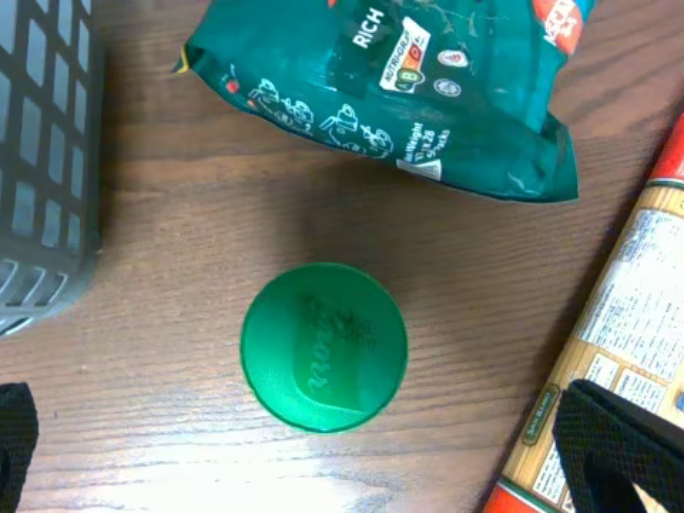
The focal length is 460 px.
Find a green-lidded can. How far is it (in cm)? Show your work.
Pixel: (325, 346)
Edges: (323, 262), (323, 432)
Span in pixels = 432 - 262 = 170 px
Physical span ≈ 6.4 cm
Distance from the camera = focal length × physical span / span in pixels = 460 × 6.4 / 170 = 17.3 cm
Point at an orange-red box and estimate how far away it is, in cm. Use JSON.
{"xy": [664, 328], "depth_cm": 22.7}
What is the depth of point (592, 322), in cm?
23.8
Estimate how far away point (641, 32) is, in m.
0.288
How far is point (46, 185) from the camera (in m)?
0.197
